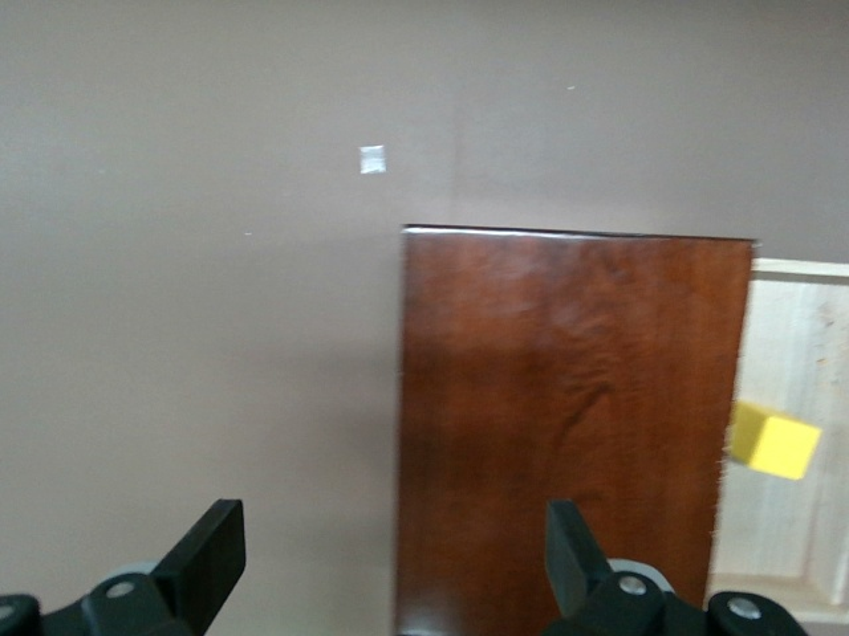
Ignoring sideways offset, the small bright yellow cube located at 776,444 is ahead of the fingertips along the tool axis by 26.7 centimetres.
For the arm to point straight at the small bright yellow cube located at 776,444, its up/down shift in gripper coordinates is 6.5 centimetres down.
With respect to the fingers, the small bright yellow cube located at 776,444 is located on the right.
